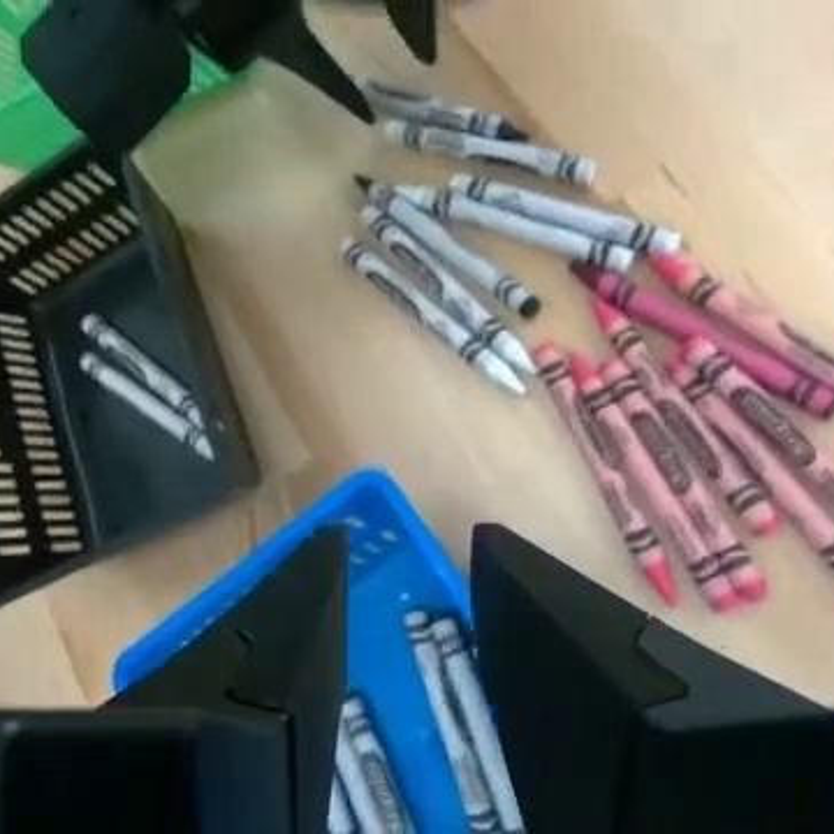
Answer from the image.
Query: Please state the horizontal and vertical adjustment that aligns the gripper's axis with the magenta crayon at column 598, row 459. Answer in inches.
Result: right: 2.8 in, then down: 1.6 in
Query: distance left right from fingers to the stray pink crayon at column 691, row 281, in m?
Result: right: 0.100 m
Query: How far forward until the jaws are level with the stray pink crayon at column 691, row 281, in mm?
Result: 143 mm
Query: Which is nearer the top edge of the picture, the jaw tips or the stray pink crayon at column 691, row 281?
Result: the stray pink crayon at column 691, row 281
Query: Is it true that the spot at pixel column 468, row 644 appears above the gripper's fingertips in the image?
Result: no
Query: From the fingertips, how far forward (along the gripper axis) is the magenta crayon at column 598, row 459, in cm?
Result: 12.5 cm
